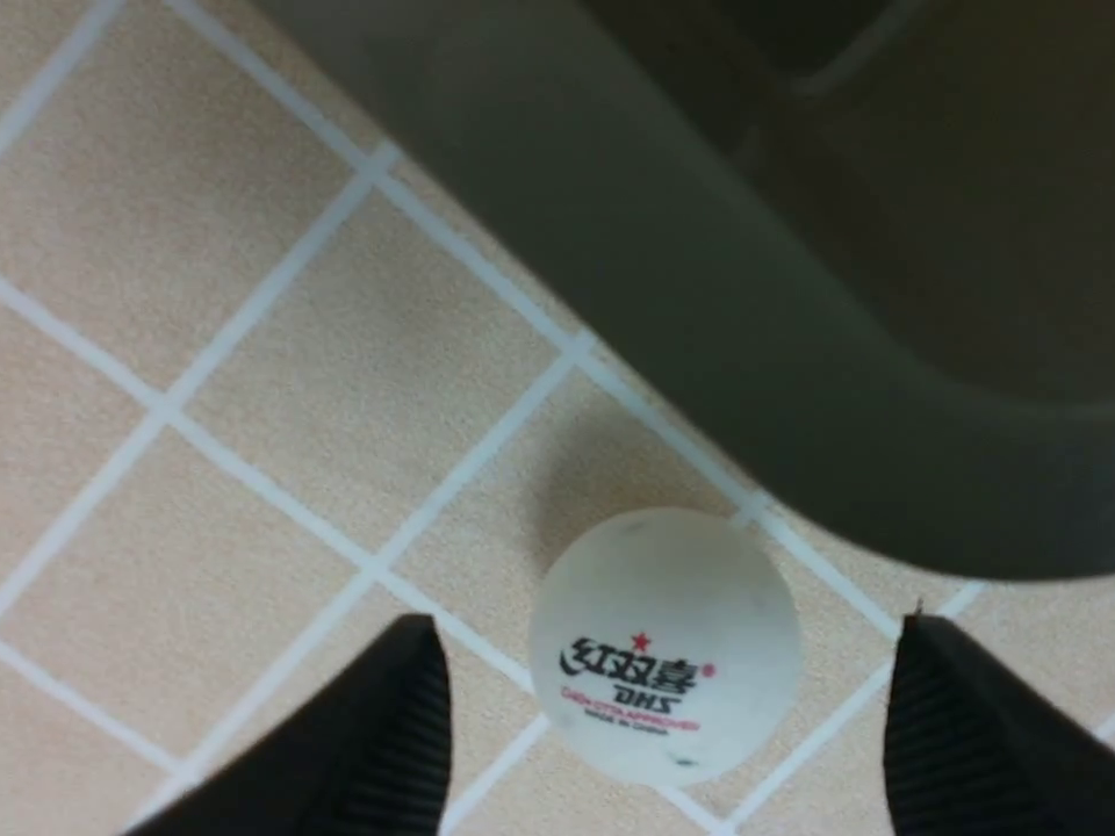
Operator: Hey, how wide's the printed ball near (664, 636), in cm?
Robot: 3.7 centimeters
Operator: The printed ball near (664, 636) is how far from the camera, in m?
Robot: 0.134 meters
